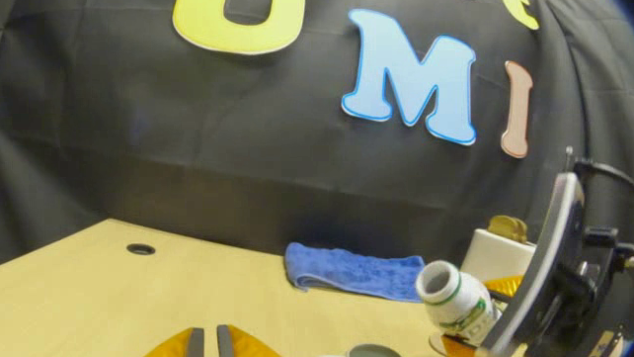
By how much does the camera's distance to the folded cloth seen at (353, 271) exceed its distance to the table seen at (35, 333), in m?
Roughly 0.461 meters.

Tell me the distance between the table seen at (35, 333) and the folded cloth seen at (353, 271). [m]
About 0.571 meters apart.

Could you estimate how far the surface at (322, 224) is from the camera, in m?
Around 0.722 meters.

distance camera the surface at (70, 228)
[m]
About 0.590 meters from the camera.

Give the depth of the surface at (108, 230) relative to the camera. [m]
It's 0.564 meters away.

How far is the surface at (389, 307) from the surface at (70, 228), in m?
About 0.772 meters.

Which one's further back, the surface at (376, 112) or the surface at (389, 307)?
I'd go with the surface at (376, 112).

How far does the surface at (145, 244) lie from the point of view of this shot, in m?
About 0.555 meters.

